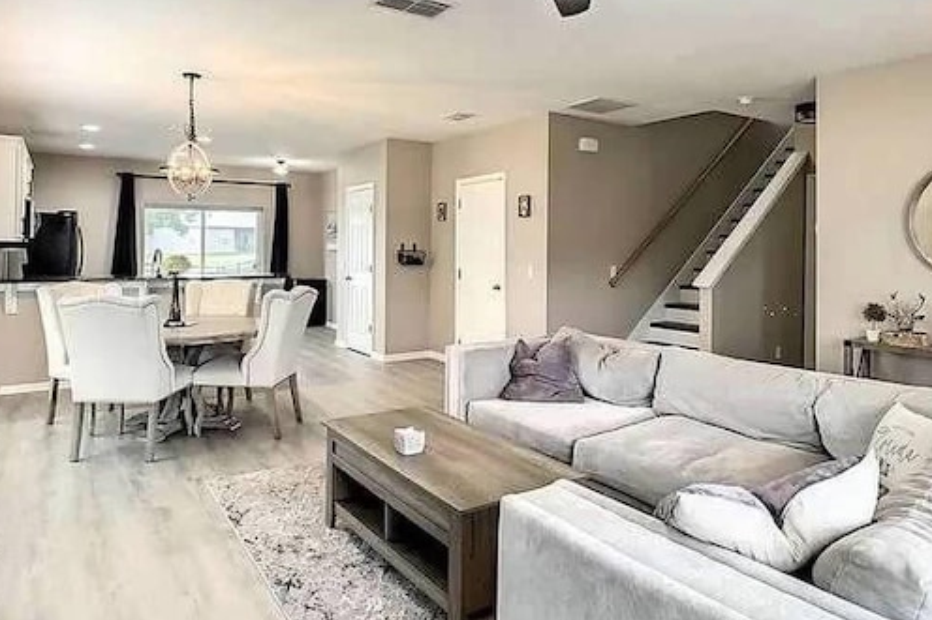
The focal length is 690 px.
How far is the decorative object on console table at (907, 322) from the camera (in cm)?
421.9
